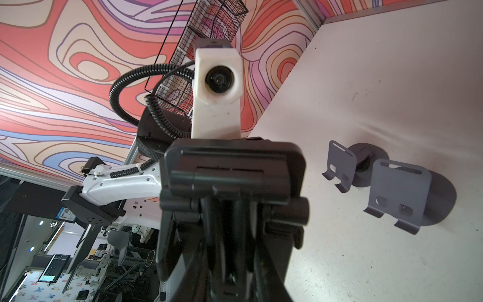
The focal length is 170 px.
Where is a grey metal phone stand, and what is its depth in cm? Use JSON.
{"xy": [400, 185], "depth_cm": 23.1}
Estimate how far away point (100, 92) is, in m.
0.584
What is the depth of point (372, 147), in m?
0.336
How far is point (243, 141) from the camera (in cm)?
8.9
